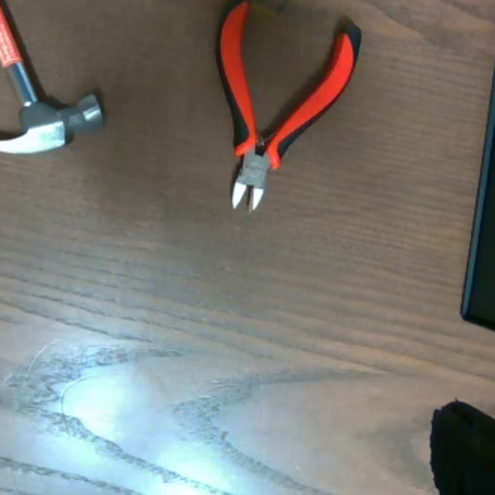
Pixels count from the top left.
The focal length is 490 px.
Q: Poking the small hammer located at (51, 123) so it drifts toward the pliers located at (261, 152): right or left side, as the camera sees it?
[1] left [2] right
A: 1
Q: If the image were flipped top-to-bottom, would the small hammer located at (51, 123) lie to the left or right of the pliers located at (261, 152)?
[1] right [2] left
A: 2
